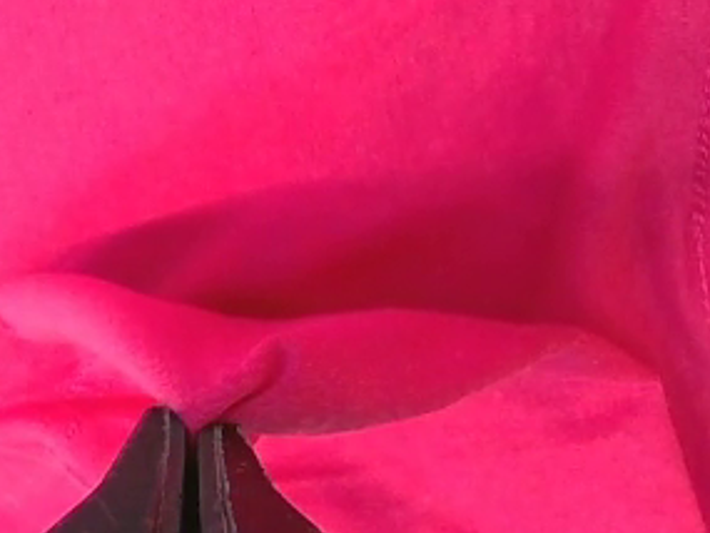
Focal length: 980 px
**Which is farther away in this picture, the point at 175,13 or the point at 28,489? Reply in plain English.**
The point at 28,489 is the more distant one.

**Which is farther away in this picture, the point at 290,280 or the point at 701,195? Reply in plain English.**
The point at 290,280 is the more distant one.

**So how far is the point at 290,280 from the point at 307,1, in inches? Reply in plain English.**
Close to 2.4 inches.

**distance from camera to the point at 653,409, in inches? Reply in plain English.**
Estimated at 8.2 inches.

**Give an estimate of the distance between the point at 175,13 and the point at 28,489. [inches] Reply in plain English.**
They're about 5.7 inches apart.

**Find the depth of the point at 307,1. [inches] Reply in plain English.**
Maybe 7.8 inches.

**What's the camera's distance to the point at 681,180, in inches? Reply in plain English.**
Estimated at 7.2 inches.

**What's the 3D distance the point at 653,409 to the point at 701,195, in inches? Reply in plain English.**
Approximately 1.9 inches.

